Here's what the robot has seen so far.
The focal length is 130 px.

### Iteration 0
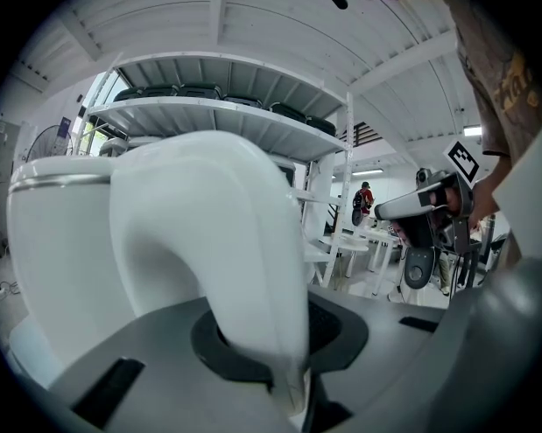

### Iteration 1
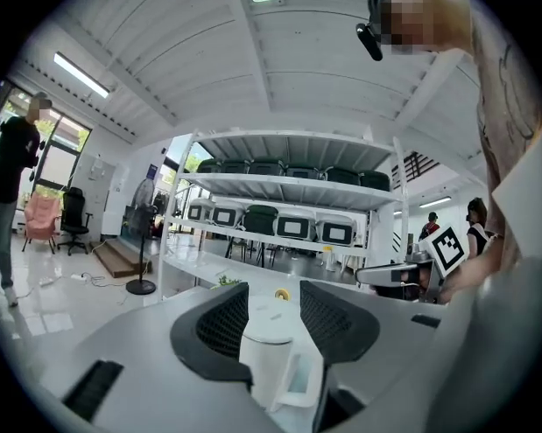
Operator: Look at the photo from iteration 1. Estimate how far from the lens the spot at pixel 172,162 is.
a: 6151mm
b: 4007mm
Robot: b: 4007mm
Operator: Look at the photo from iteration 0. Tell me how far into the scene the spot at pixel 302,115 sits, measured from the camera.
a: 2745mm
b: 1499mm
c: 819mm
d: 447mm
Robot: c: 819mm
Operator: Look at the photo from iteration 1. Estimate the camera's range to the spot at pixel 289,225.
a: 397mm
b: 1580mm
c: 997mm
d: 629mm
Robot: c: 997mm
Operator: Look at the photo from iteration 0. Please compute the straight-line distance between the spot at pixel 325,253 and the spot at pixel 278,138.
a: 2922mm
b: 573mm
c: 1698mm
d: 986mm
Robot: d: 986mm
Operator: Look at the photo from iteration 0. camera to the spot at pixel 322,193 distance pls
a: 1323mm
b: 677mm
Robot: a: 1323mm
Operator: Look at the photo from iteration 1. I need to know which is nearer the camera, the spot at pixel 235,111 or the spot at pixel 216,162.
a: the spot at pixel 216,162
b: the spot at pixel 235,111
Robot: a: the spot at pixel 216,162
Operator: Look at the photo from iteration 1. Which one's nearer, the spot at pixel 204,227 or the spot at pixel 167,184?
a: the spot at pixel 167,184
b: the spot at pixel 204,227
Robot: b: the spot at pixel 204,227
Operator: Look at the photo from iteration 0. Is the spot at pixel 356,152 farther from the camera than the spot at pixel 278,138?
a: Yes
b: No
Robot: a: Yes
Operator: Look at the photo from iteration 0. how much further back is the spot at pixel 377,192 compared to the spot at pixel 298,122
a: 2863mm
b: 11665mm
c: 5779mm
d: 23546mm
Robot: a: 2863mm
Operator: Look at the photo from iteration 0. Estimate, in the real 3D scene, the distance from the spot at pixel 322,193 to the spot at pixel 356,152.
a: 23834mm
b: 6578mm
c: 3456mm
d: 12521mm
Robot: c: 3456mm
